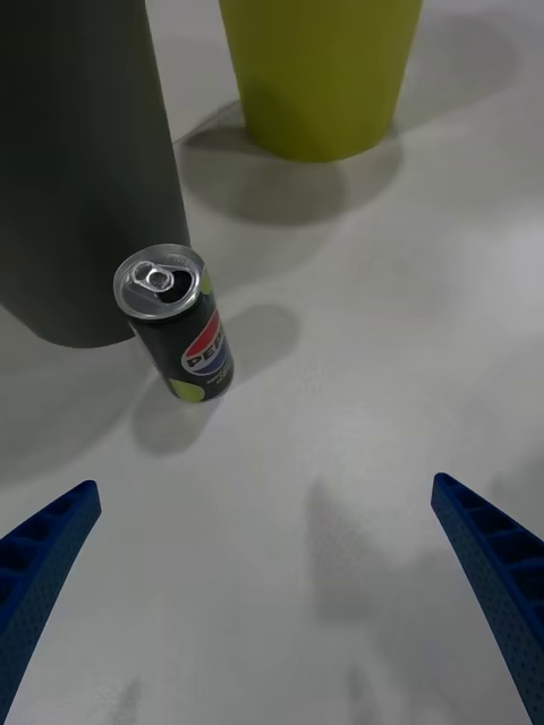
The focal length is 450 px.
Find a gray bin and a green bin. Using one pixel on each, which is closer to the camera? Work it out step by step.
Gray bin: at (79, 170), depth: about 22.5 cm
Green bin: at (317, 74), depth: about 36.4 cm
Compare the depths: 22.5 < 36.4
Closer to the camera: gray bin
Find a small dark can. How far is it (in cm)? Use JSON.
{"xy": [178, 324], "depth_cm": 24.0}
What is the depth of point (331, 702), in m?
0.226
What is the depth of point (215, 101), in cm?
51.0
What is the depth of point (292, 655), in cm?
23.8
